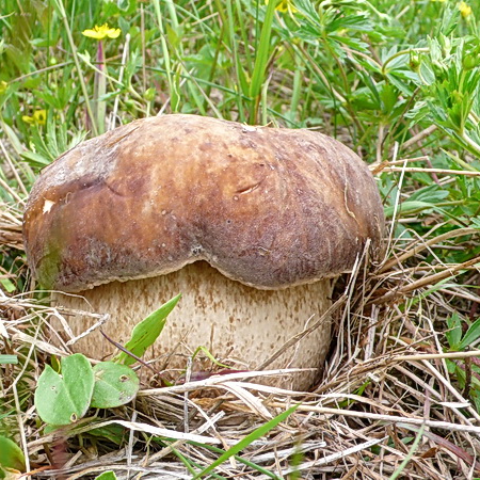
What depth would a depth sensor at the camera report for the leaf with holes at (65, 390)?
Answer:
35.4 centimeters.
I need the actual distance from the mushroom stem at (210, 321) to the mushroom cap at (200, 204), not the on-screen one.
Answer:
4.6 centimeters.
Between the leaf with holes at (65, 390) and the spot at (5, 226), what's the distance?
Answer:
13.7 centimeters.
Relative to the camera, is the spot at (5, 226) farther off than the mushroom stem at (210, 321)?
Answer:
Yes.
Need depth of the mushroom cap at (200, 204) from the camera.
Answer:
37.0 centimeters.
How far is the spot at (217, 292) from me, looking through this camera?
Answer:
39.0 centimeters.
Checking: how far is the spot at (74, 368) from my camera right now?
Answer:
35.7 centimeters.
